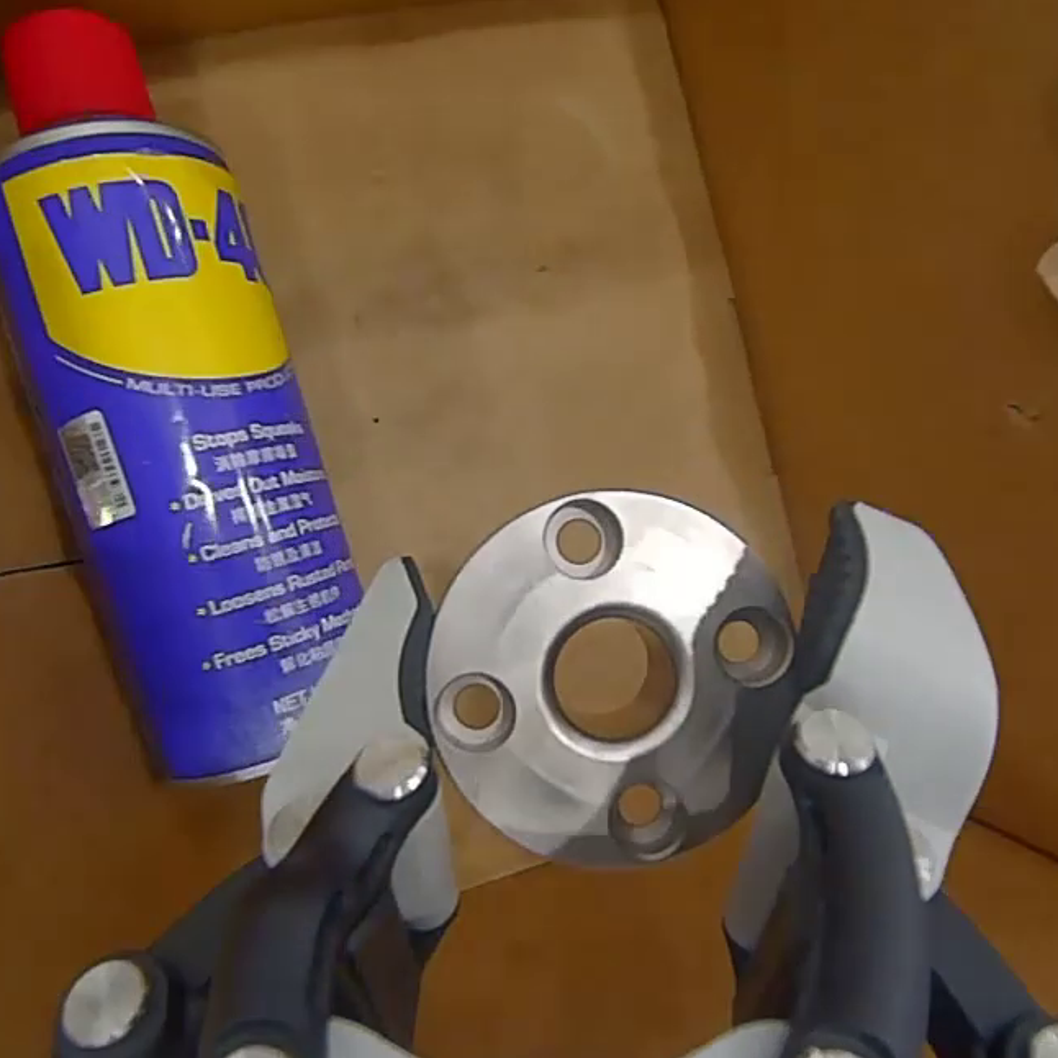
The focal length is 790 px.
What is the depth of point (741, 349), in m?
0.282
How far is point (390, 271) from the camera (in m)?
0.251
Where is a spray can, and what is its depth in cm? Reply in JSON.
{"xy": [108, 223], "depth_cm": 17.5}
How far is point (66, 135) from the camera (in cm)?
17.2
